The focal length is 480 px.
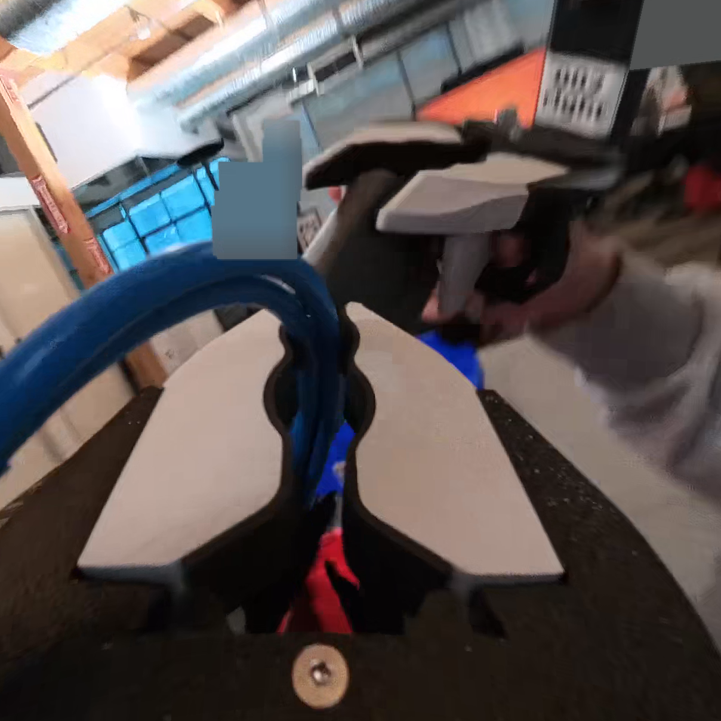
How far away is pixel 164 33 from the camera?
4612 mm

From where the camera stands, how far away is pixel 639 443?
12.30 inches

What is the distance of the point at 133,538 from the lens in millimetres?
65

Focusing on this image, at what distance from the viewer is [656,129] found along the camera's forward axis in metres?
3.797

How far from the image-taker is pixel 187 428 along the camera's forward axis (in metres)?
0.083

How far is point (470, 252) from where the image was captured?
0.184 meters

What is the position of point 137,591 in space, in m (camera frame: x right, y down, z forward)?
(-0.029, 0.029, 0.060)

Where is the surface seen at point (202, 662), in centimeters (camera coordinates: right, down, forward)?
(-1.7, 3.1, 5.0)

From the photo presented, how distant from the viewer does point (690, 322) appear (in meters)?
0.274

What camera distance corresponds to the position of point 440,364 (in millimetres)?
104

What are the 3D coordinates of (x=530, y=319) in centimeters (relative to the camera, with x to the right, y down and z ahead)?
(8.9, -2.4, 27.0)

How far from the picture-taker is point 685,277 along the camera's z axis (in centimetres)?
28.3
